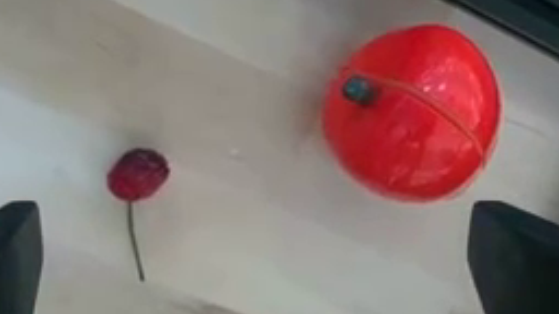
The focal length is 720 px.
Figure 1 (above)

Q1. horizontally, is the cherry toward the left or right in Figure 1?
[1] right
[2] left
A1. 2

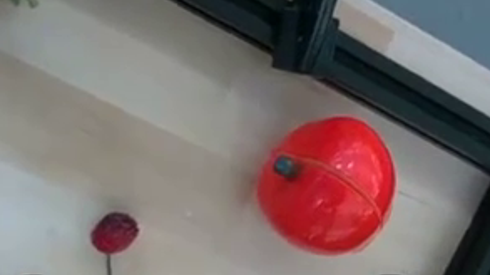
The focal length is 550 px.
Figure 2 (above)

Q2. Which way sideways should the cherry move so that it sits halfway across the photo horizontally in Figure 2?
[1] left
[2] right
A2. 2

